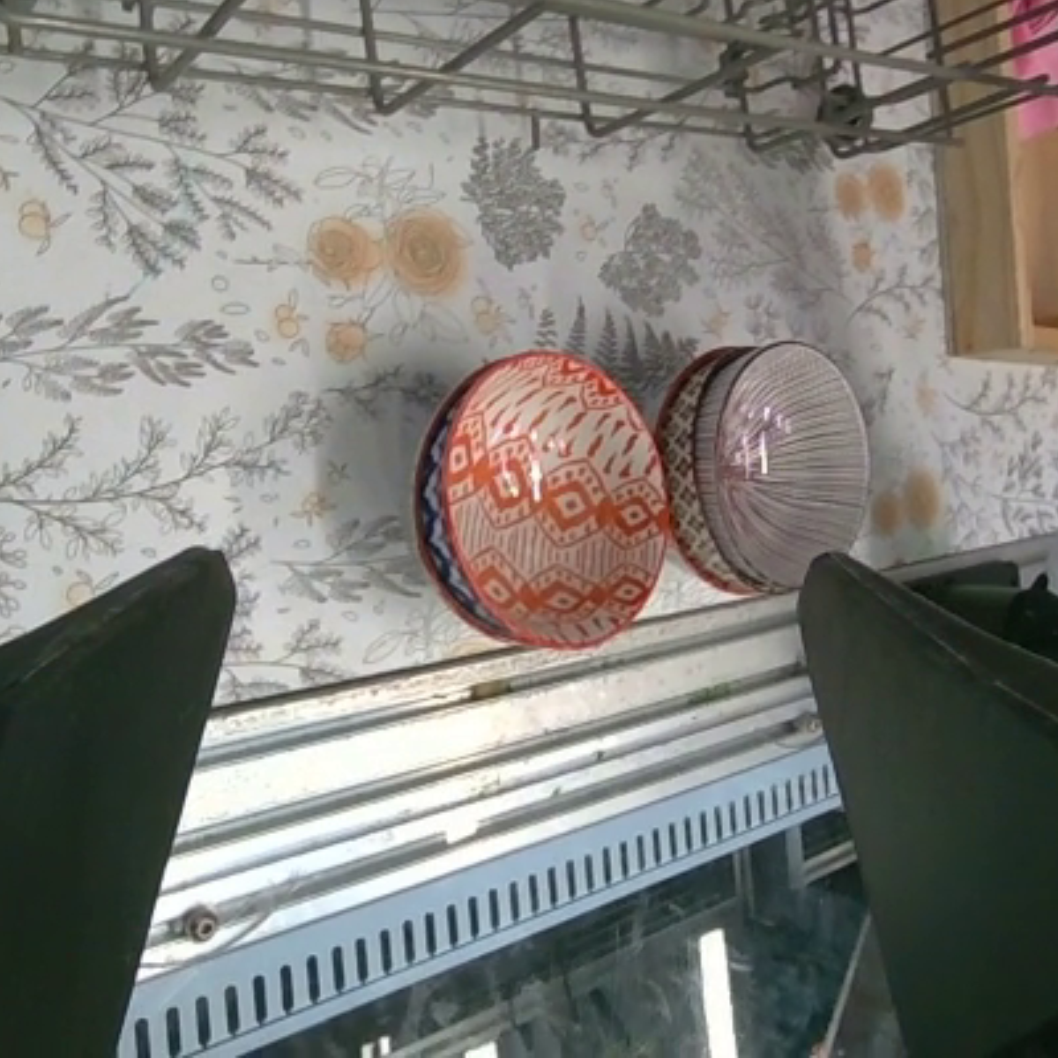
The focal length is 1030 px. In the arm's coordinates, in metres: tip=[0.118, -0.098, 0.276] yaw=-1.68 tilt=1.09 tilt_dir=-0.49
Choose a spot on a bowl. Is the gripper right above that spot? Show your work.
Bowl: at (551, 464)
Spot straight below the gripper: (89, 542)
Error right in the image ≈ 0.183 m
Error up in the image ≈ 0.034 m
Image right, in the arm's axes = (cos(yaw), sin(yaw)) = (cos(-1.68), sin(-1.68)) = (-0.109, -0.994)
Image up, in the arm's axes = (-sin(yaw), cos(yaw)) = (0.994, -0.109)
Move = error right · image right + error up · image up = 0.183 · (-0.109, -0.994) + 0.034 · (0.994, -0.109) = (0.014, -0.186) m
Target = tip + move = (0.118, -0.098) + (0.014, -0.186) = (0.132, -0.284) m
Distance to move = √(0.014² + (-0.186)²) = 0.187 m
Lined up (within 0.02 m)? 0.187 ≥ 0.02, so no
